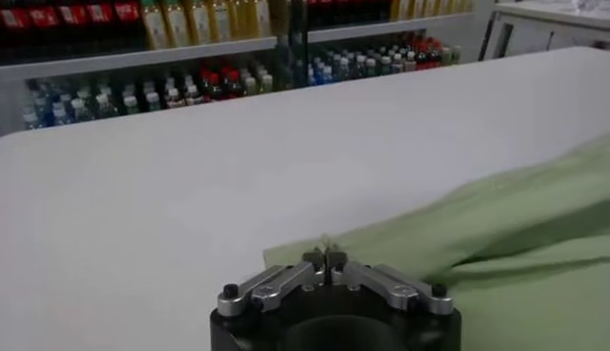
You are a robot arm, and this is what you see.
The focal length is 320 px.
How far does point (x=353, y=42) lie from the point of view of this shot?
1.553 m

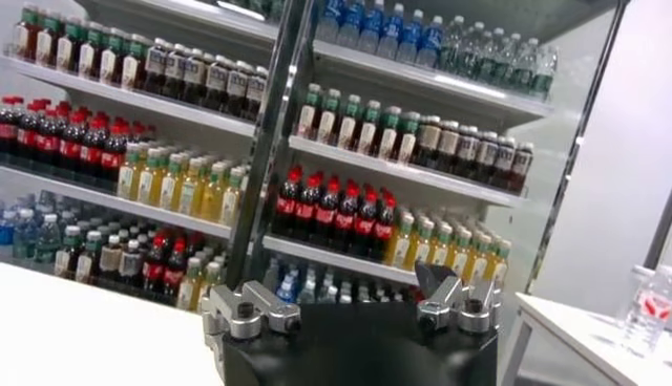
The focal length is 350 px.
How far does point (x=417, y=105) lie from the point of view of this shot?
1.445 m

